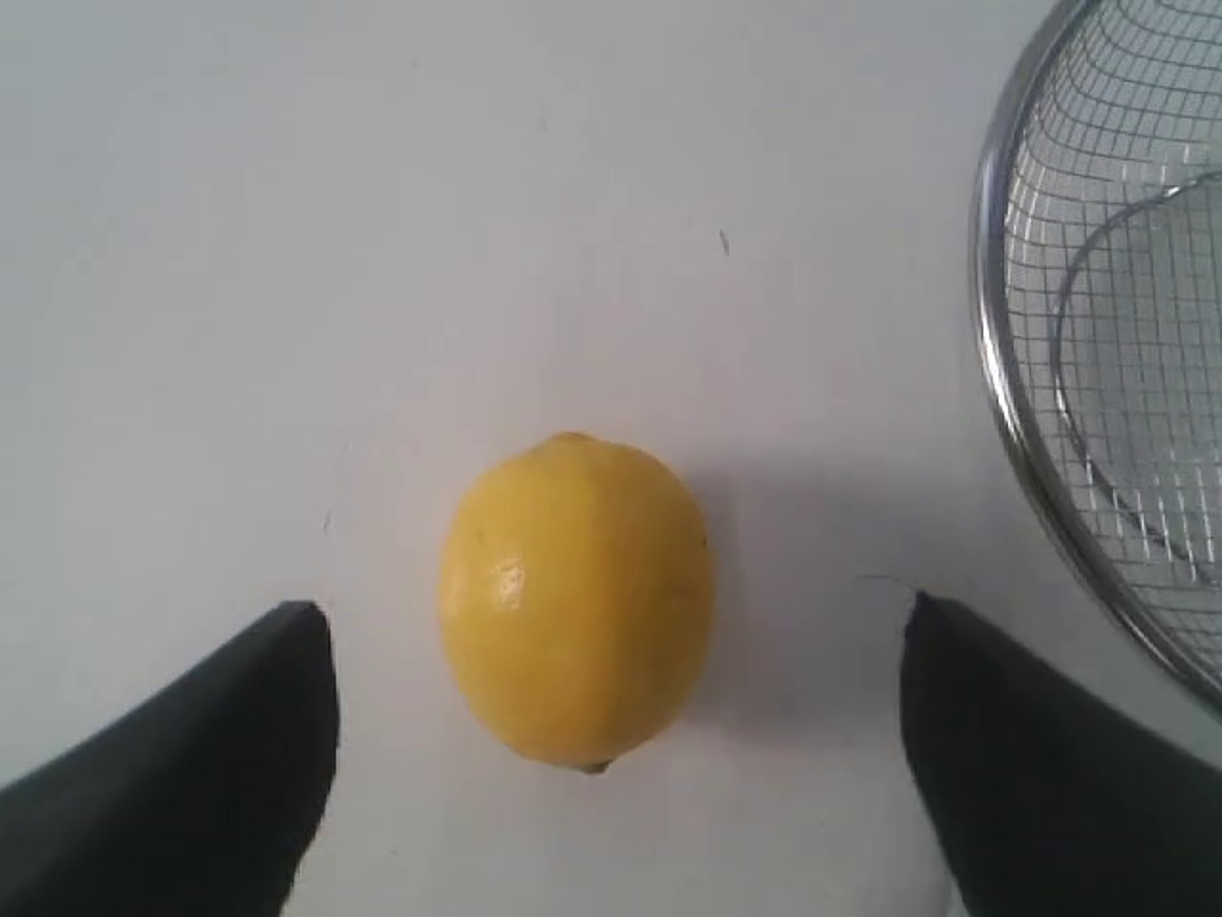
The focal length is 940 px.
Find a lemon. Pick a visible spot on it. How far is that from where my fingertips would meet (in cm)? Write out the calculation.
Where the fingertips would meet: at (622, 666), depth: about 12.0 cm
Lemon: at (575, 558), depth: about 17.6 cm
Forward = object depth - fingertip depth = 17.6 - 12.0 = 5.6 cm
Right of the fingertips: about -0.8 cm
Down from the fingertips: about -0.5 cm
Total distance = sqrt(forward^2 + right^2 + down^2) = sqrt(5.6^2 + (-0.8)^2 + (-0.5)^2) = 5.7 cm
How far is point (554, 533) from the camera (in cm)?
17.9
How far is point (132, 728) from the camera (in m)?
0.085
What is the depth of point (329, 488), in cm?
22.3
